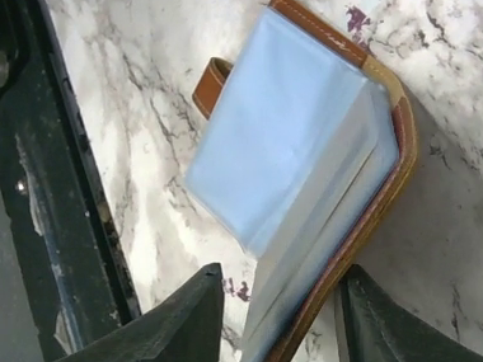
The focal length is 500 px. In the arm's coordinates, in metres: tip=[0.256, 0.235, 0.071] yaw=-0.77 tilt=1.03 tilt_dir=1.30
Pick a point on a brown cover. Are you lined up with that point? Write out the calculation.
Brown cover: at (281, 3)
Spot straight below the gripper: (298, 273)
Error right in the picture ≈ -0.042 m
Error up in the picture ≈ 0.107 m
Picture right, in the arm's axes = (cos(yaw), sin(yaw)) = (cos(-0.77), sin(-0.77)) = (0.718, -0.696)
Picture up, in the arm's axes = (-sin(yaw), cos(yaw)) = (0.696, 0.718)
Move = error right × picture right + error up × picture up = -0.042 × (0.718, -0.696) + 0.107 × (0.696, 0.718) = (0.044, 0.106) m
Goal = tip + move = (0.256, 0.235) + (0.044, 0.106) = (0.300, 0.341) m
Distance to move = √(0.044² + 0.106²) = 0.115 m
Lined up (within 0.02 m)? 0.115 ≥ 0.02, so no
